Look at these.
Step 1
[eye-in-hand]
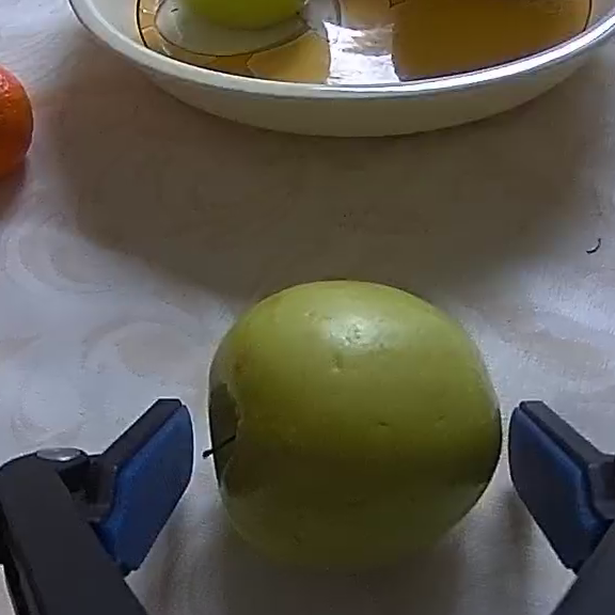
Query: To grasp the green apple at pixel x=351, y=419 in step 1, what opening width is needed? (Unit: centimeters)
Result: 4.5 centimeters
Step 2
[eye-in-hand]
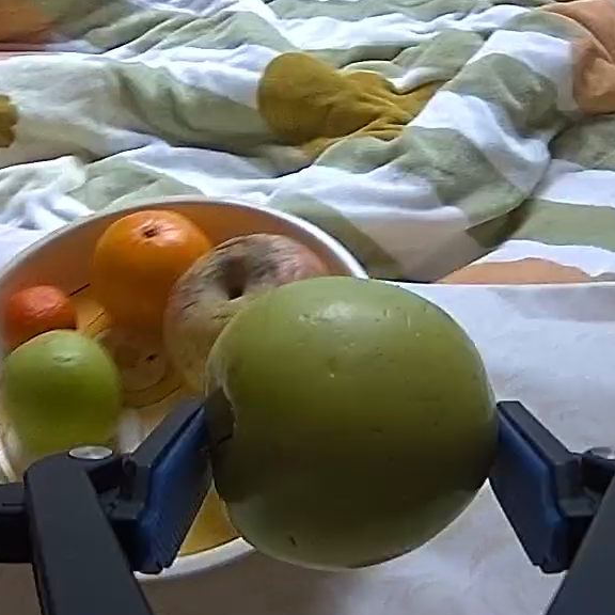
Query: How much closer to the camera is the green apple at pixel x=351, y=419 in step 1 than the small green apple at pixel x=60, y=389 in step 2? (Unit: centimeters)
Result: 18.2 centimeters
